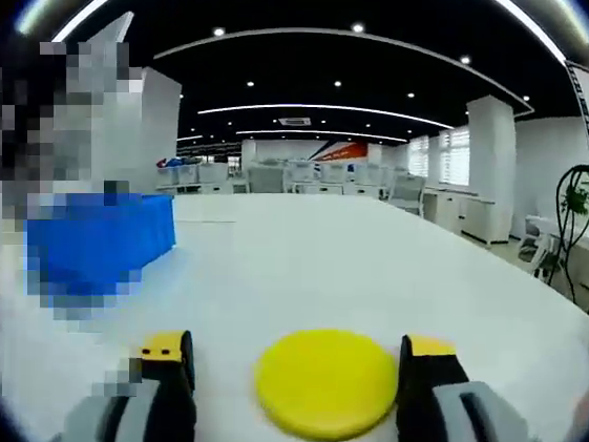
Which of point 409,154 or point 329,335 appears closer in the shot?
point 329,335

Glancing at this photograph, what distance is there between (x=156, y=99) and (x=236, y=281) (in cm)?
354.5

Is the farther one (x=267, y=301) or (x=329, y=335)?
(x=267, y=301)

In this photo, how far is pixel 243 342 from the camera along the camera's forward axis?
0.381ft

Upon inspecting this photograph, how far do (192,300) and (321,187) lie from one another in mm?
2254

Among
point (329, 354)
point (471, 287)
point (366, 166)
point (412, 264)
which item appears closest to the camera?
point (329, 354)

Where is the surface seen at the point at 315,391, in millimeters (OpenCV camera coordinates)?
(8, 64, 65)

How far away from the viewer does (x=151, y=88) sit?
7.445ft

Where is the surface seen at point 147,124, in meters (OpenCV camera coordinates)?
(-2.033, -1.356, 2.357)

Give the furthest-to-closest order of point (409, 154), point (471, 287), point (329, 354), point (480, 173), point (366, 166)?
point (409, 154) → point (480, 173) → point (366, 166) → point (471, 287) → point (329, 354)

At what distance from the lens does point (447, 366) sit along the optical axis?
5.7 cm

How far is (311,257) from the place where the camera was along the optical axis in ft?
0.836

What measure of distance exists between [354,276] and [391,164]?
6.408 m

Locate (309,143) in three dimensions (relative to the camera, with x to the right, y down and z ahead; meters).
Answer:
(0.390, -2.098, 5.713)

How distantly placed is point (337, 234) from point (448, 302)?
0.733 ft

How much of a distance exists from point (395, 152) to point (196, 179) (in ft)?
17.635

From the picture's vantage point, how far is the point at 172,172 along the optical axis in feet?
8.039

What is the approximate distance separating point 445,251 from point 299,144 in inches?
230.28

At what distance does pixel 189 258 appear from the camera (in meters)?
0.239

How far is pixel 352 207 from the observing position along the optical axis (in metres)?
0.666

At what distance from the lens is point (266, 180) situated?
7.656ft

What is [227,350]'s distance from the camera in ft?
0.355

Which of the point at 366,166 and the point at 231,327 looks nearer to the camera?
the point at 231,327
